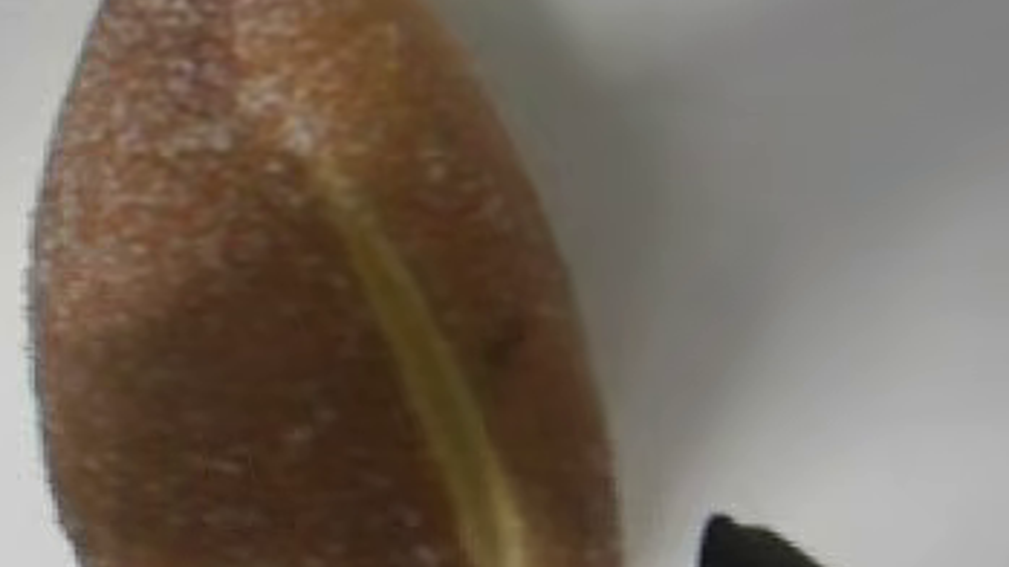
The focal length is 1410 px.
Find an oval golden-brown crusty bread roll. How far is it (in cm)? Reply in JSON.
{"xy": [331, 458], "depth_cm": 13.8}
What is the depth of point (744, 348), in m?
0.189
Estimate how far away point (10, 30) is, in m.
0.197
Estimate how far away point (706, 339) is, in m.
0.190
